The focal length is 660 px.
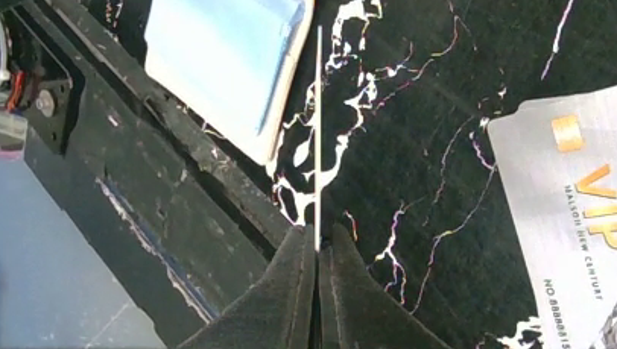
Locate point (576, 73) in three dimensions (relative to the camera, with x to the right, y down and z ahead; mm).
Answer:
(88, -33, 212)

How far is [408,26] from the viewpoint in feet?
0.83

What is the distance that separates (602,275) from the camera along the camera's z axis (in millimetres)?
209

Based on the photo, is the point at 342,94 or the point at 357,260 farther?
the point at 342,94

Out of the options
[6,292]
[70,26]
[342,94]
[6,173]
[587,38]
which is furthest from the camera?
[6,292]

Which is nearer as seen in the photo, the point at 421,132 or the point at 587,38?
the point at 587,38

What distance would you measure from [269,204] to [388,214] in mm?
76

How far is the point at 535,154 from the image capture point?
0.710 feet

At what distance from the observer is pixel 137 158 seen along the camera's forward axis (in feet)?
1.36

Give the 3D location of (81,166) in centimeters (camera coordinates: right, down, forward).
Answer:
(-15.7, -0.6, 45.9)

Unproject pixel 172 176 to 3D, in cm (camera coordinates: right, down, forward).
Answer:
(-8.0, 0.1, 39.4)

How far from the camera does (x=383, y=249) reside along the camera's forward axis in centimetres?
28.6

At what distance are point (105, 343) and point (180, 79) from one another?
241 mm

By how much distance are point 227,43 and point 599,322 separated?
198mm

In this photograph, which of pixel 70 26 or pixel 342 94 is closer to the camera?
pixel 342 94

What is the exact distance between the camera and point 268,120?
307 mm

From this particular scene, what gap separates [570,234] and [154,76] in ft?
0.79

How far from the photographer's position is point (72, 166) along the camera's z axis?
1.536 ft

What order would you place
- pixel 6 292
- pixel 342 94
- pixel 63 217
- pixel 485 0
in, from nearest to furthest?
1. pixel 485 0
2. pixel 342 94
3. pixel 63 217
4. pixel 6 292

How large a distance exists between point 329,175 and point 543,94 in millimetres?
108

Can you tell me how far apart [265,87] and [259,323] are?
0.22 m

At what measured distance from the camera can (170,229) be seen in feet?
1.32

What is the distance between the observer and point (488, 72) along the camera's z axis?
0.23 metres
